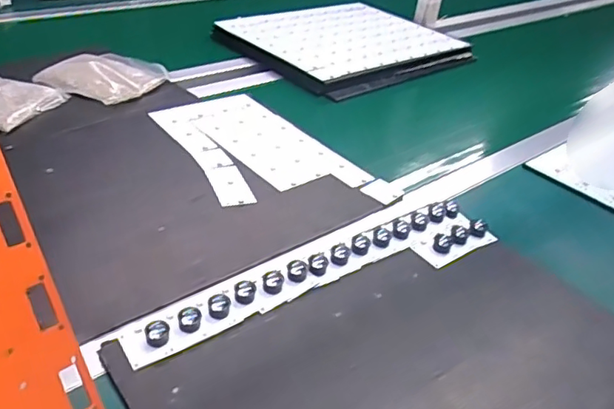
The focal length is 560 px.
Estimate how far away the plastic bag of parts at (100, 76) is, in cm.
94.7
